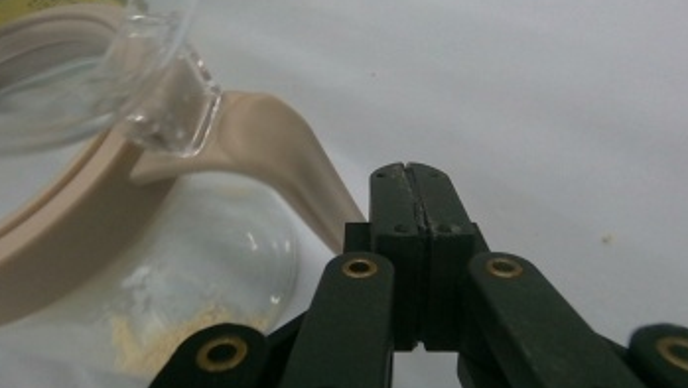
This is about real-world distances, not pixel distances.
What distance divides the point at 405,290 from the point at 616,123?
131 millimetres

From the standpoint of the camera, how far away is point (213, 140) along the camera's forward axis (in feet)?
0.262

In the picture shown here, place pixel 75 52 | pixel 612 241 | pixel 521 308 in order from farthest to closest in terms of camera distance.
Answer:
pixel 612 241 > pixel 75 52 > pixel 521 308

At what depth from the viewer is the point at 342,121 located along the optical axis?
0.635ft

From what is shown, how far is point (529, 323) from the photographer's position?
57 millimetres

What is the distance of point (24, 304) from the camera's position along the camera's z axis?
83 mm

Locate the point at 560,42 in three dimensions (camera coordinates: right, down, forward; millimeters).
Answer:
(98, -68, 184)

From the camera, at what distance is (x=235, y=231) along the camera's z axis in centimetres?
17.7

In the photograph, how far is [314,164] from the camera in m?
0.093

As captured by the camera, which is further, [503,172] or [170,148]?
[503,172]

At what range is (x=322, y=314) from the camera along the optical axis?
6.1 cm

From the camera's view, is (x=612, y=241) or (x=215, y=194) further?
(x=215, y=194)

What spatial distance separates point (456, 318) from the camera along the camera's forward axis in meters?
0.077

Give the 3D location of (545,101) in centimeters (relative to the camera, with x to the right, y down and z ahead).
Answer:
(8.3, -3.8, 17.0)

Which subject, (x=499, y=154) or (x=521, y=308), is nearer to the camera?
(x=521, y=308)

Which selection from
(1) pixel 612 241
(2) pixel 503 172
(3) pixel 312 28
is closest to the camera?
(1) pixel 612 241

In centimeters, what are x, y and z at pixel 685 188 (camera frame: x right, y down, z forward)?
(11.6, -0.2, 13.7)

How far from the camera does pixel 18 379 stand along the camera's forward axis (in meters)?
0.169

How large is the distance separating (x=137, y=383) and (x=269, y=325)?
5.1 cm

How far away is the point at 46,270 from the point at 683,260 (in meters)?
0.166

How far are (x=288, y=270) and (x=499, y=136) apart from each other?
98 mm

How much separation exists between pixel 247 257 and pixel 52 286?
0.088 m
